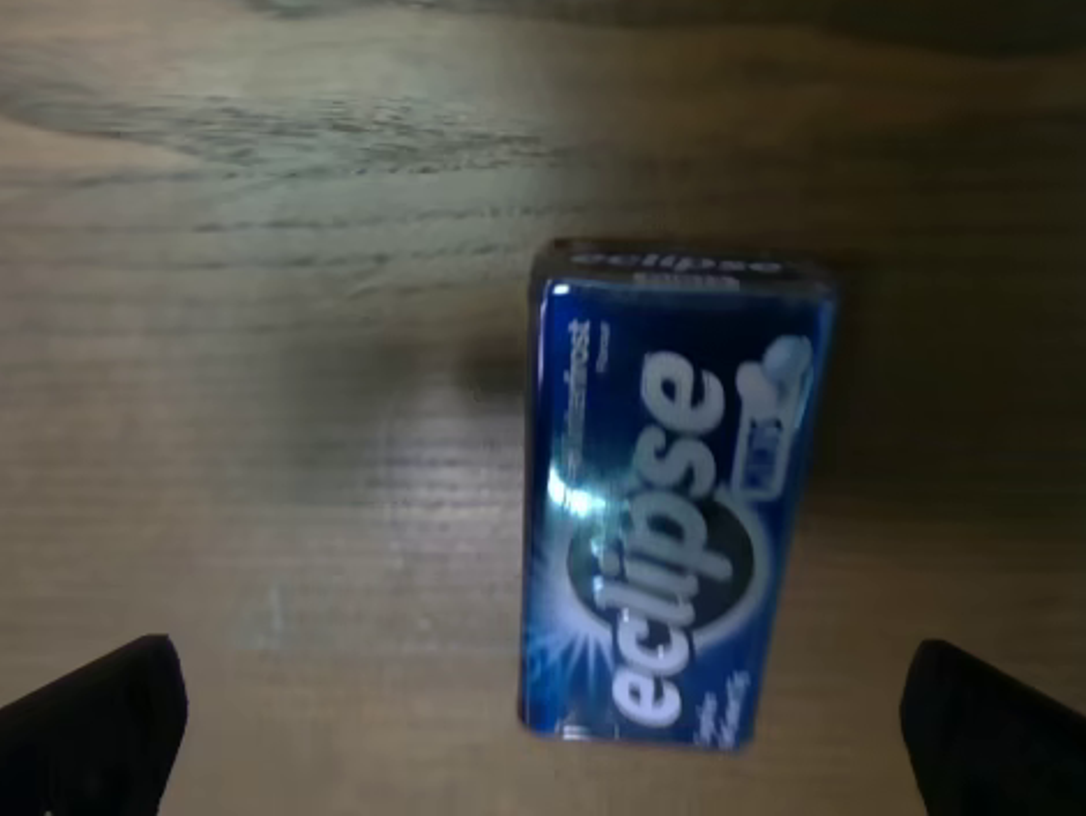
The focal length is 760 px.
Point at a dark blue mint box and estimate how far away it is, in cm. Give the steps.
Pixel: (680, 331)
Opposite edges: (528, 486), (796, 503)
Size in pixels = sqrt((796 - 528)**2 + (503 - 486)**2) = 269 px
Real size ~ 3.6 cm
Depth = focal length * real size / size in pixels = 760 * 3.6 / 269 = 10.2 cm
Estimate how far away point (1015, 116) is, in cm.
10.2
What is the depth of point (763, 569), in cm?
10.6
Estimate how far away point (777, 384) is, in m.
0.095
